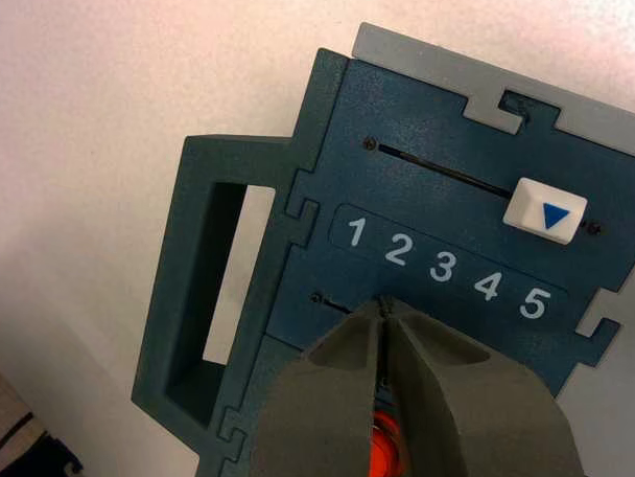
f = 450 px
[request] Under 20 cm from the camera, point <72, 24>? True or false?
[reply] False.
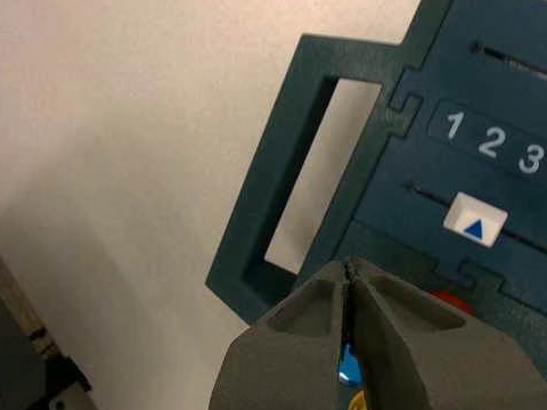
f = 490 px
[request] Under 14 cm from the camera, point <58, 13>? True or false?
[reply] False.
